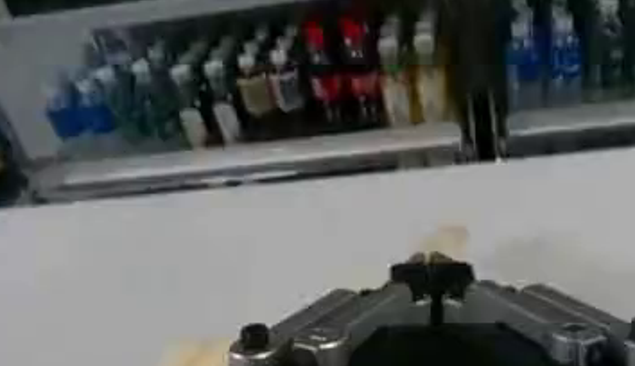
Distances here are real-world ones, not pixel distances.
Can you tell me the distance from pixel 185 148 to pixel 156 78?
0.160 metres

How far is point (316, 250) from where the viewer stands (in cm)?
34.4

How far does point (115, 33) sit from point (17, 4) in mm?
247

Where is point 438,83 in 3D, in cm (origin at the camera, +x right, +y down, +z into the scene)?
(23.7, -19.4, 113.5)

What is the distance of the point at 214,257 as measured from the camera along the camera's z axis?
14.24 inches

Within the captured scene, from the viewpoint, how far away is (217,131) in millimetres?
1306

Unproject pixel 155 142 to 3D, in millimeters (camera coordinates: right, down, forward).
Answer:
(-341, -89, 1347)

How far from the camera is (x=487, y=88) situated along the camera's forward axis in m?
1.054

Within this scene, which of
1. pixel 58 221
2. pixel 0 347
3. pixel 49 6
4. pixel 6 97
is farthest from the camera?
pixel 6 97

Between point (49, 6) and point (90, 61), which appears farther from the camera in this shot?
point (90, 61)

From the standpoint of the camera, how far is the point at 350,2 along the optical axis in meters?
1.230

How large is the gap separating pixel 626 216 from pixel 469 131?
0.838 m

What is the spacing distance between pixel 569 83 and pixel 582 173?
812 millimetres

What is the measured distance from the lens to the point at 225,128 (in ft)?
4.203

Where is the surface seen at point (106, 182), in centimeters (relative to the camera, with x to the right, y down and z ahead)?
(-43.4, -0.4, 133.7)

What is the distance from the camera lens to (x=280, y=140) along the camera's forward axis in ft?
4.142

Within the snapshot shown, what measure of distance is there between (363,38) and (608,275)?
915 mm

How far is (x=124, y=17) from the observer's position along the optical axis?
1170 millimetres

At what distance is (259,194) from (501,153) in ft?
2.670

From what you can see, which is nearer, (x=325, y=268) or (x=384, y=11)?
(x=325, y=268)

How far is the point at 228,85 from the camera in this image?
1.247 metres

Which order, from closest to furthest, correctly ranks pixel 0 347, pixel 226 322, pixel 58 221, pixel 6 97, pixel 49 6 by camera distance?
pixel 226 322
pixel 0 347
pixel 58 221
pixel 49 6
pixel 6 97

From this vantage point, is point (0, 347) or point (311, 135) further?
point (311, 135)
